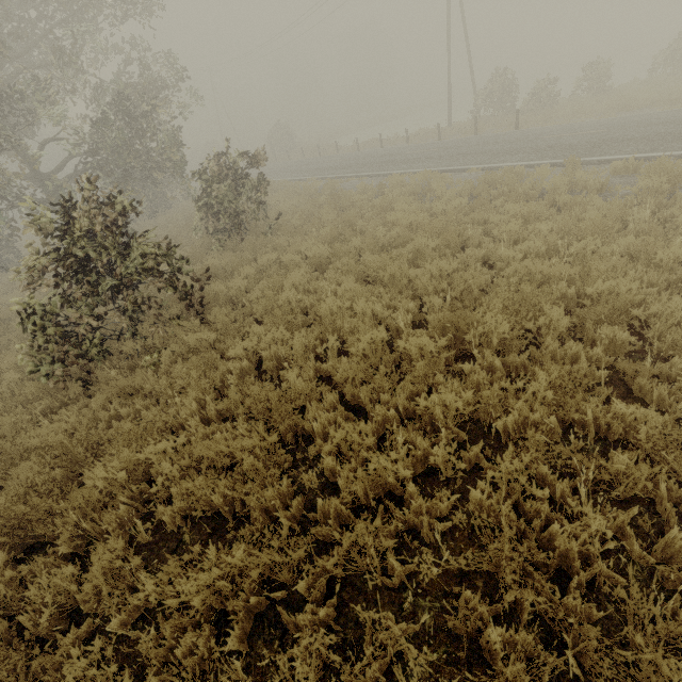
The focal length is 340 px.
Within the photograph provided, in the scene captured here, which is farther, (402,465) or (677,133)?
(677,133)

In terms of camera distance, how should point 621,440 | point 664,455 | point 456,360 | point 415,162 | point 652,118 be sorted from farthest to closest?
1. point 415,162
2. point 652,118
3. point 456,360
4. point 621,440
5. point 664,455

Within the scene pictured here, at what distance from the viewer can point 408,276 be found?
7082 mm

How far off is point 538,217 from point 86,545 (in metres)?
10.5

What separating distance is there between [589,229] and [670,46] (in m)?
26.3

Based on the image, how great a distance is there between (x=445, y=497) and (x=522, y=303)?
10.4 ft

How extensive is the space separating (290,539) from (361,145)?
103ft

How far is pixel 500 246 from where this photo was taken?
6.82m

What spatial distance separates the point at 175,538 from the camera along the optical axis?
3.73 meters

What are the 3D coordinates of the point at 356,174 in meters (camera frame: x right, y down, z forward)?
(0.83, -8.92, 18.23)

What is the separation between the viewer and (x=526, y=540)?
2.70 m

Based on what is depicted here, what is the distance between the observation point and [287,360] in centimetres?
583

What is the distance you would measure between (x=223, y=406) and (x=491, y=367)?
3.77m

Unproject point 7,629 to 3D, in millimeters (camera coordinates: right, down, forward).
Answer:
(-3006, 2602, 3078)

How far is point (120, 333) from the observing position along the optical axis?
676cm

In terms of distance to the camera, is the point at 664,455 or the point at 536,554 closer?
the point at 536,554

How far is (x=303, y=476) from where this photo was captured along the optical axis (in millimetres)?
3875

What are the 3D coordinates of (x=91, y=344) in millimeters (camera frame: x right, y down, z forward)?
(-4809, 72, 6562)

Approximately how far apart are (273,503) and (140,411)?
130 inches

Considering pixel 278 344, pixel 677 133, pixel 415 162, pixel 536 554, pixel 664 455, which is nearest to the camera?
pixel 536 554

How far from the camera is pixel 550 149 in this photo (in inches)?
494

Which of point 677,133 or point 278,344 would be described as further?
point 677,133

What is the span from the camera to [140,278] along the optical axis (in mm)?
6473
